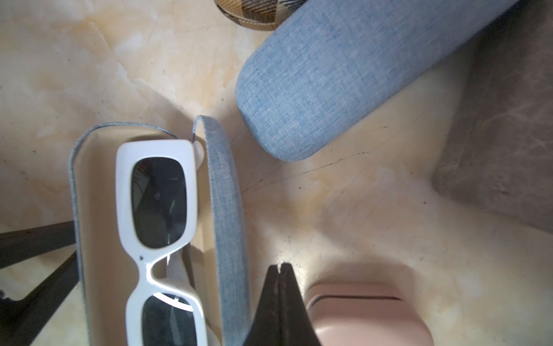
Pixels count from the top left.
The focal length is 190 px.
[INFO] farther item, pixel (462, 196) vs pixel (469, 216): Pixel (469, 216)
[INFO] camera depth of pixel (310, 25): 9.8 cm
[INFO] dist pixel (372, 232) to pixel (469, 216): 6.1 cm
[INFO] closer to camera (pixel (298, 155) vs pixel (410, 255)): Pixel (298, 155)
